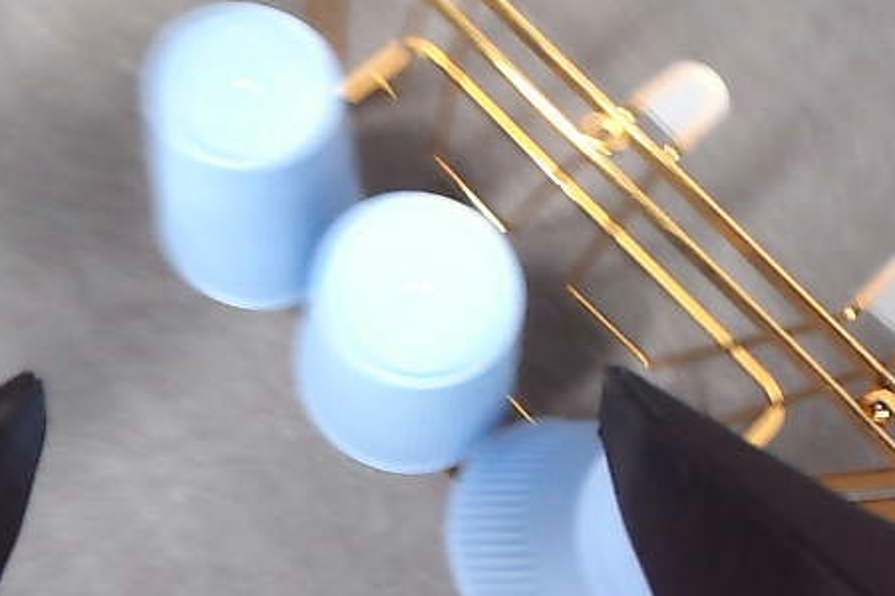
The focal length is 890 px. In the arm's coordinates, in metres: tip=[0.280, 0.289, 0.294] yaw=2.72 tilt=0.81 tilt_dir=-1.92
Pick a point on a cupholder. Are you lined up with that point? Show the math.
Cupholder: at (605, 229)
Where the gripper would land, going straight down: (363, 532)
Offset right in the image ≈ 0.110 m
Offset up in the image ≈ 0.128 m
Image right, in the arm's axes = (cos(yaw), sin(yaw)) = (cos(2.72), sin(2.72)) = (-0.912, 0.409)
Image up, in the arm's axes = (-sin(yaw), cos(yaw)) = (-0.409, -0.912)
Move = offset right × image right + offset up × image up = 0.110 × (-0.912, 0.409) + 0.128 × (-0.409, -0.912) = (-0.153, -0.072) m
Goal = tip + move = (0.280, 0.289) + (-0.153, -0.072) = (0.127, 0.217) m
Distance to move = √((-0.153)² + (-0.072)²) = 0.169 m
Lined up (within 0.02 m)? 0.169 ≥ 0.02, so no
